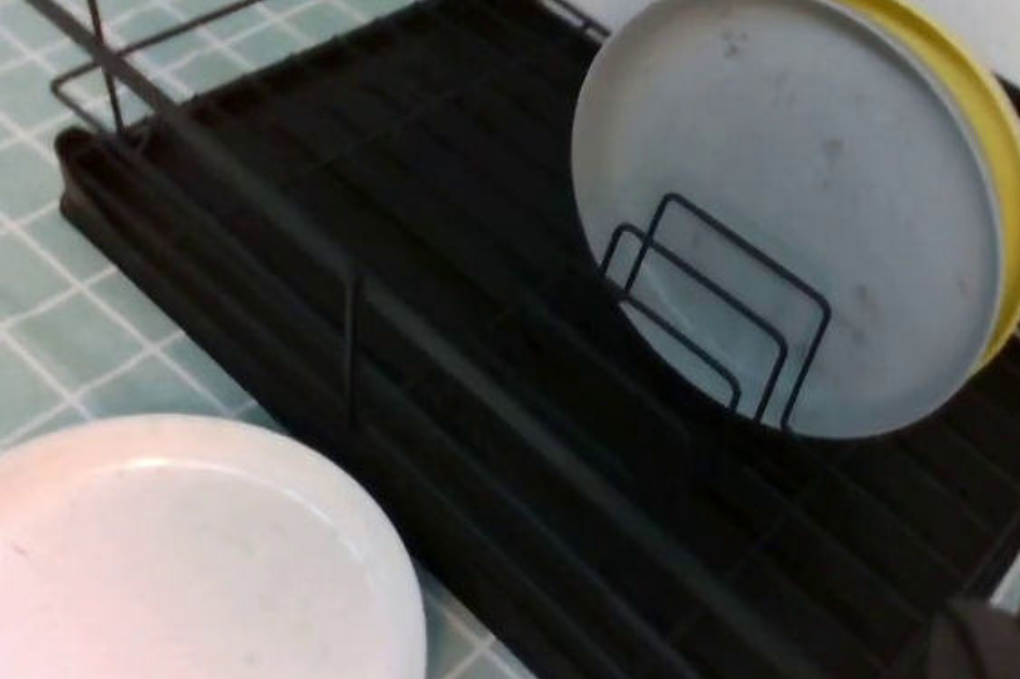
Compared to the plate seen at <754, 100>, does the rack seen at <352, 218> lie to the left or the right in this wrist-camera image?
left
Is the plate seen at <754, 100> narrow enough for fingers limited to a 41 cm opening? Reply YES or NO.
YES
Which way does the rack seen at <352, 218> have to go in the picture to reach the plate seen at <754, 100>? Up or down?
up
